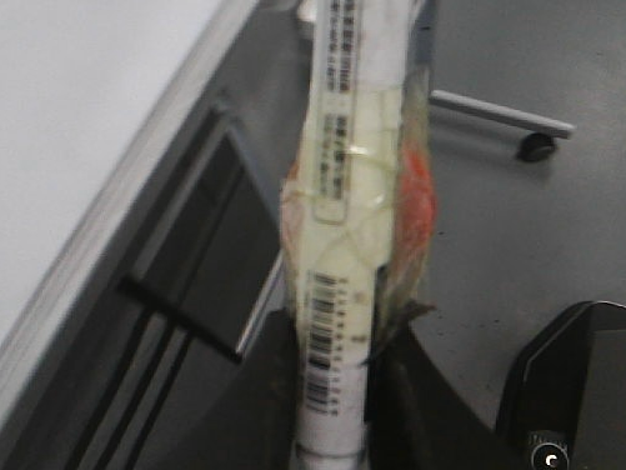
Question: Who's farther from the camera here, the whiteboard at 49,98 or the castor leg at 537,145?
Answer: the castor leg

Question: I'd like to know the distance between the white marker at 356,98 and the whiteboard at 49,98. (Unit: cm)
Answer: 24.4 cm

Question: Looking at this photo, what's the depth of the white marker at 356,98? (Unit: cm)
Answer: 8.9 cm

Question: How far away does the point at 429,206 sit from the point where this was shot? (Unit: cm)
Answer: 10.8 cm

